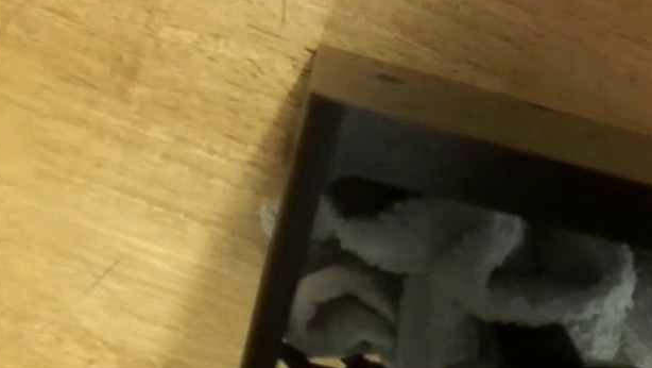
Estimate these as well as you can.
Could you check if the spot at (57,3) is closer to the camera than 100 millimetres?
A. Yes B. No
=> B
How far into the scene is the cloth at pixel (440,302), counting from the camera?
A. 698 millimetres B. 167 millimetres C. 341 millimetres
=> B
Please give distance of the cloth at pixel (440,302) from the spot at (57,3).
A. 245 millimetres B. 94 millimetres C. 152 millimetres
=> C
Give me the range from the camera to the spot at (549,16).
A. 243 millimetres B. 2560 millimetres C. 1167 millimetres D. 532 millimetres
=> A
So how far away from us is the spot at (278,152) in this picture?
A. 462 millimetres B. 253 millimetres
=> B
